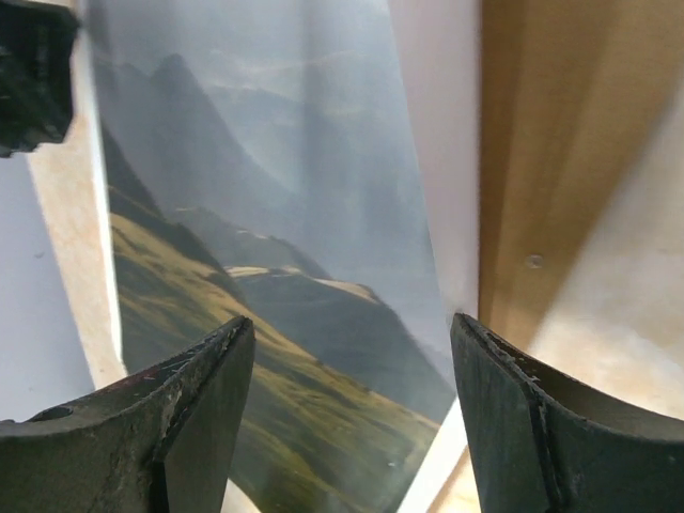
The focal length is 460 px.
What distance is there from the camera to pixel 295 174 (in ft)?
0.677

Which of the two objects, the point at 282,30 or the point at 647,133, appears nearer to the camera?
the point at 647,133

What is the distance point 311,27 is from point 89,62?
193 mm

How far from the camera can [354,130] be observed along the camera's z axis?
17.7 centimetres

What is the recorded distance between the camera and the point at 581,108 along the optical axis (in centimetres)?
12.4

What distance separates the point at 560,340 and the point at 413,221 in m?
0.066

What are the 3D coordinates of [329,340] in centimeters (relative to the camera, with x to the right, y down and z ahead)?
(-0.6, 4.2, 23.0)

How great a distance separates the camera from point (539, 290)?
0.490ft

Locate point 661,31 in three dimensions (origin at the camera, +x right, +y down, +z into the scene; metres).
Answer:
(0.077, -0.054, 0.107)

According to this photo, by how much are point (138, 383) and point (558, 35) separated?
0.133 meters

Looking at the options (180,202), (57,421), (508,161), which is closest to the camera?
(57,421)

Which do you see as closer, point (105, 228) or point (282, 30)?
point (282, 30)

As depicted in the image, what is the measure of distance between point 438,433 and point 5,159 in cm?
48.9

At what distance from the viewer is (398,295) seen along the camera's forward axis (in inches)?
7.48

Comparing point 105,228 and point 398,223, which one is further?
point 105,228

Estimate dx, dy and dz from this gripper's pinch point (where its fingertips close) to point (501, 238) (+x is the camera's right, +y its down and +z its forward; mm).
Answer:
(50, -27, 3)

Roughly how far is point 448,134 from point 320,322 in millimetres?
117

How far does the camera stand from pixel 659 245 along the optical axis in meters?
0.122

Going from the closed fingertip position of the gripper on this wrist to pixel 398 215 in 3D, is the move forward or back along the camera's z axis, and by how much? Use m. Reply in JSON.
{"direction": "forward", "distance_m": 0.028}

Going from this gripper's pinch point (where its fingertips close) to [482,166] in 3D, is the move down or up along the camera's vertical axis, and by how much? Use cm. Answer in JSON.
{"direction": "up", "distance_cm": 5.1}

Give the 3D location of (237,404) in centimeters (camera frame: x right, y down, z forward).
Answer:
(-2.9, 4.1, 12.9)

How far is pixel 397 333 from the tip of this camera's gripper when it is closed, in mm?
55

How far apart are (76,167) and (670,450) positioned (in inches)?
16.01

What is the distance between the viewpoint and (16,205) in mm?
487

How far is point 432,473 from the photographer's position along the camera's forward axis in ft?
0.700

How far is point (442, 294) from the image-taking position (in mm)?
175

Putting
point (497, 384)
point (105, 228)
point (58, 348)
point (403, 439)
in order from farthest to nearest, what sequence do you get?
point (58, 348) > point (105, 228) > point (403, 439) > point (497, 384)
